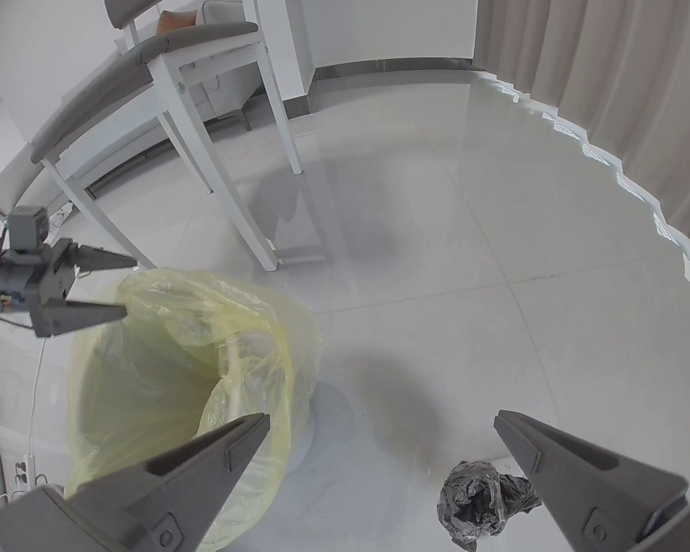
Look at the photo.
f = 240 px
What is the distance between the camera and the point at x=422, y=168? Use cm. 65.9
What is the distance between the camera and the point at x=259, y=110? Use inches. 50.8
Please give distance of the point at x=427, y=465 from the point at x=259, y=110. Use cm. 172.6
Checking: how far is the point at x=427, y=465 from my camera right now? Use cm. 27.4
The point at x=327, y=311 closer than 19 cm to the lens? No
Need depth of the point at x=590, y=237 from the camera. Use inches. 16.7
